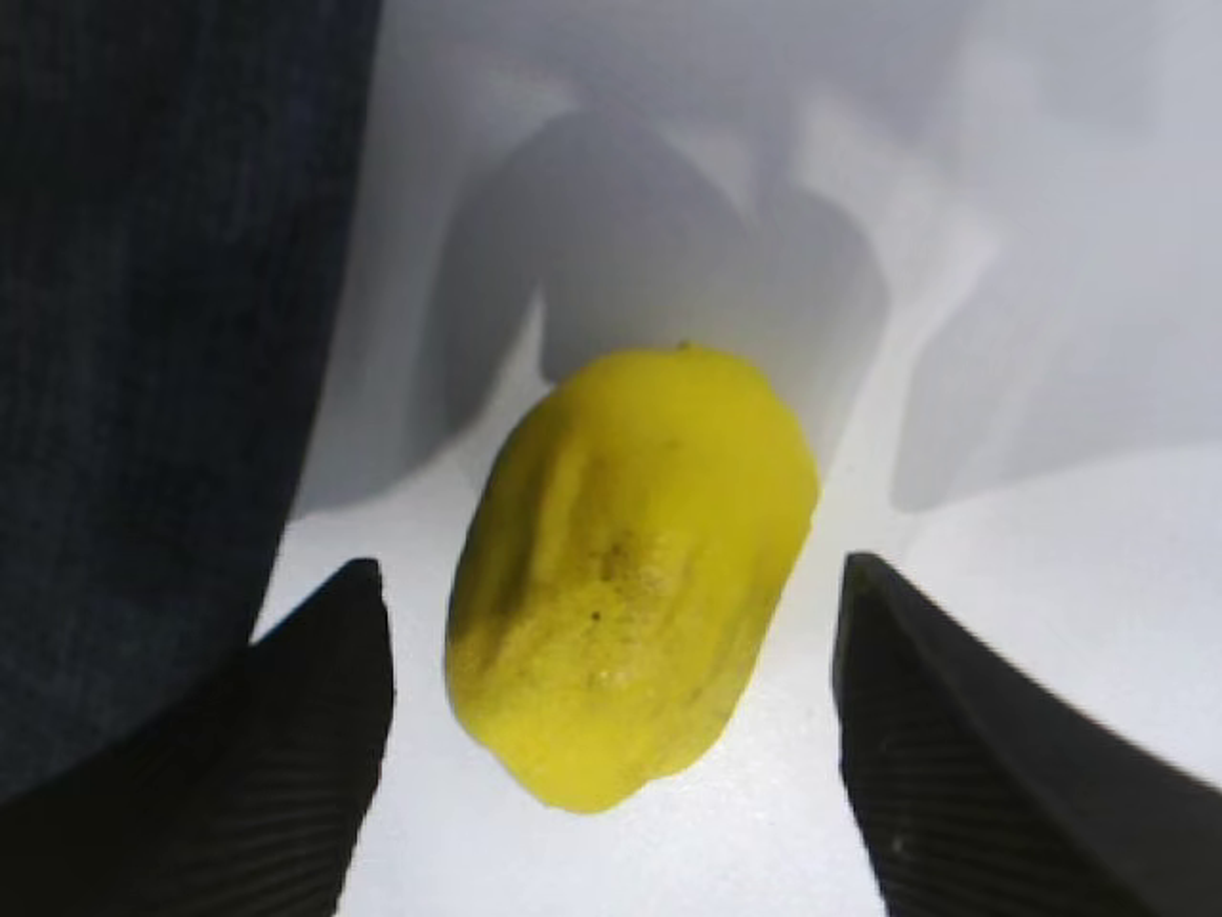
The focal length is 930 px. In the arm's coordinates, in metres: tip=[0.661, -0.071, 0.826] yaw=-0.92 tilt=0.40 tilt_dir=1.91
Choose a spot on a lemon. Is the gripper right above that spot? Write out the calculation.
Lemon: at (629, 600)
Where the gripper would land: (606, 620)
Offset right in the image: about 0.004 m
Offset up in the image: about 0.006 m
Image right, in the arm's axes = (cos(yaw), sin(yaw)) = (cos(-0.92), sin(-0.92)) = (0.606, -0.796)
Image up, in the arm's axes = (-sin(yaw), cos(yaw)) = (0.796, 0.606)
Move = offset right * image right + offset up * image up = 0.004 * (0.606, -0.796) + 0.006 * (0.796, 0.606) = (0.007, 0.000) m
Target = tip + move = (0.661, -0.071) + (0.007, 0.000) = (0.668, -0.071) m
Distance to move = sqrt(0.007^2 + 0.000^2) = 0.007 m
Lined up (within 0.02 m)? 0.007 < 0.02, so yes
